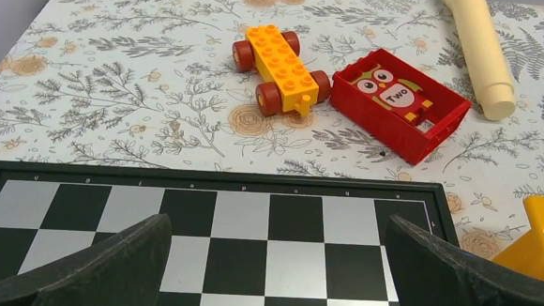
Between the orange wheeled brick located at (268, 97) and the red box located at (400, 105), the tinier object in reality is the orange wheeled brick.
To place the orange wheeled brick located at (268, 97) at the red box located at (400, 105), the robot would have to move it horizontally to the right in the image.
